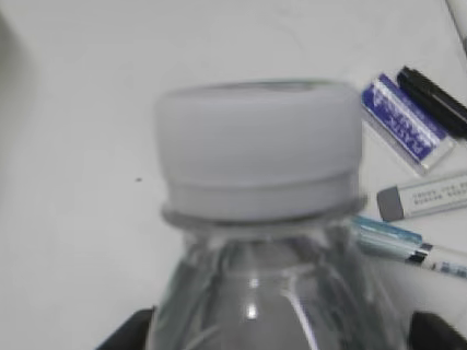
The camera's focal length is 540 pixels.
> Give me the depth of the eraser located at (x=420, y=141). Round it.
25 cm
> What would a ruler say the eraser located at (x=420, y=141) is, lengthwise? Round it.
5 cm
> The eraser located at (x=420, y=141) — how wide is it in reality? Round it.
2 cm
